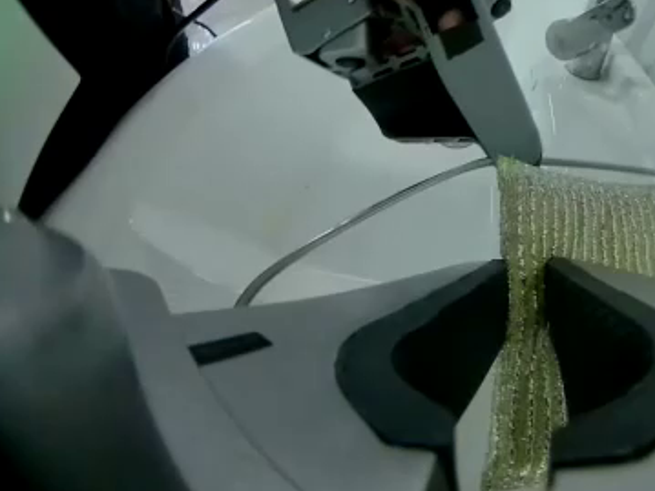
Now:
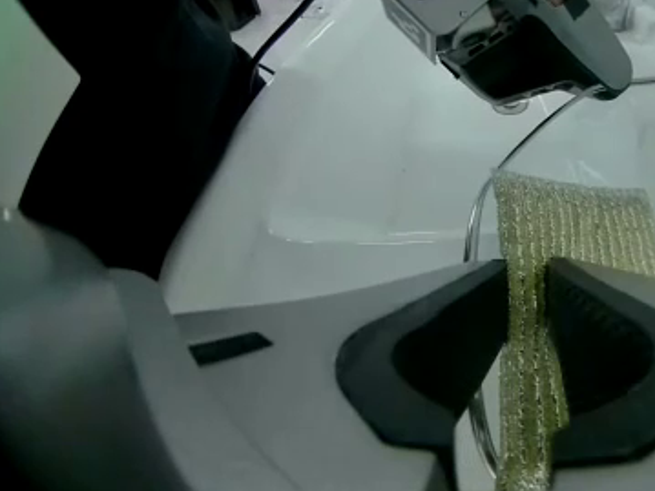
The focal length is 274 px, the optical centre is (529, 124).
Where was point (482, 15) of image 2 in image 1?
[353, 37]
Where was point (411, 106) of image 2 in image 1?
[346, 116]
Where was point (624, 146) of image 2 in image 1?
hidden
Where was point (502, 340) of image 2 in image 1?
on the gripper
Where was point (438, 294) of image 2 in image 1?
on the gripper
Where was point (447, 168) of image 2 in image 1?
[358, 196]
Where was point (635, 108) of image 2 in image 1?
hidden
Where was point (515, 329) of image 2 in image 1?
on the gripper
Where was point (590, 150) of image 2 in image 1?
hidden
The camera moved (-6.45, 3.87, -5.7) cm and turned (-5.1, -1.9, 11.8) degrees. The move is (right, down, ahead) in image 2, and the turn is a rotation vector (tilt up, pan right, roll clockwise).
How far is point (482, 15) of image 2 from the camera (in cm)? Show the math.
Match in image 1: (353, 37)
Lens distortion: too large to triangulate
Depth ≈ 17.7 cm
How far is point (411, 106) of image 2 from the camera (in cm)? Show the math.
Match in image 1: (346, 116)
Lens distortion: too large to triangulate
Depth ≈ 42.4 cm
